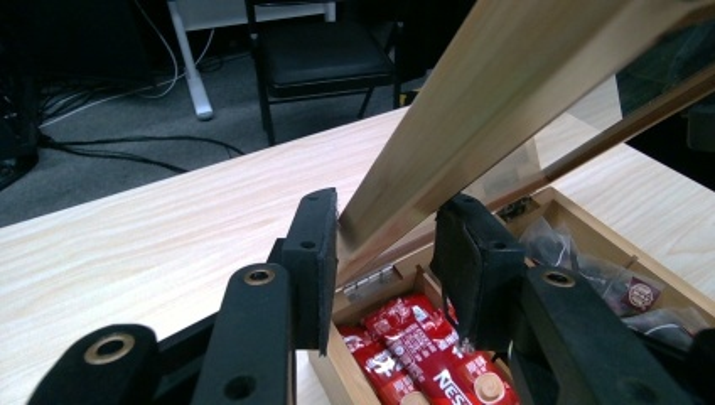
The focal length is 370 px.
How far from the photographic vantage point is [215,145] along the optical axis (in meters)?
1.504

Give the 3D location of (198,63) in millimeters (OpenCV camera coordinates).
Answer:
(-881, -771, 2014)

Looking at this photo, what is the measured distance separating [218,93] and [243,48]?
0.516 m

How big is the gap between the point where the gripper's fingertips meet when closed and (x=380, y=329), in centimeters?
12.0

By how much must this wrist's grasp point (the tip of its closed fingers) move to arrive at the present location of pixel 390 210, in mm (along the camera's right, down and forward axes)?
(-1, -6, -23)

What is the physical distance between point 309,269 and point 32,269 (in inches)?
14.41

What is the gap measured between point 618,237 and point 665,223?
0.566 feet

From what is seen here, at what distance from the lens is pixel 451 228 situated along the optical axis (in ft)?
0.301

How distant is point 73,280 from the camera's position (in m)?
0.310

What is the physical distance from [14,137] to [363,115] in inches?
51.60

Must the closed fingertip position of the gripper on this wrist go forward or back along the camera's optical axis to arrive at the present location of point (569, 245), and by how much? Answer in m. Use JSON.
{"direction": "forward", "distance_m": 0.167}

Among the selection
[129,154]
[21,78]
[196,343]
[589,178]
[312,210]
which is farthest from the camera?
[21,78]

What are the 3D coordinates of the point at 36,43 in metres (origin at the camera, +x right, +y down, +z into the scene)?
(-1.296, -0.644, 1.468)

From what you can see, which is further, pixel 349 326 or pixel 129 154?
pixel 129 154

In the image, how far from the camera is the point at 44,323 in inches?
11.13

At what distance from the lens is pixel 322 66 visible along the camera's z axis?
3.576ft

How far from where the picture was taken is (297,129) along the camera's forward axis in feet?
5.283

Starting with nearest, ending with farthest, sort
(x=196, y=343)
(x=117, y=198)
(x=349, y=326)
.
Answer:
(x=196, y=343) → (x=349, y=326) → (x=117, y=198)

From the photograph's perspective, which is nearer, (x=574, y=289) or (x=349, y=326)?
(x=574, y=289)

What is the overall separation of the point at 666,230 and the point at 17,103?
1.989 meters

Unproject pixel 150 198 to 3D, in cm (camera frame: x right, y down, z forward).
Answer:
(-21.8, -0.5, 38.4)

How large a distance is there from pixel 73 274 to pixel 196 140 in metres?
1.321

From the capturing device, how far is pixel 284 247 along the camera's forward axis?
78mm

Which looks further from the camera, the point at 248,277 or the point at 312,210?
the point at 312,210

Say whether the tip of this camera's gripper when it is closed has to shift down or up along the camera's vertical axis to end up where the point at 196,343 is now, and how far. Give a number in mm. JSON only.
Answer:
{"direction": "down", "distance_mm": 18}

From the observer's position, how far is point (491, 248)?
0.244ft

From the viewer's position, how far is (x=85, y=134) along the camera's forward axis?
4.996ft
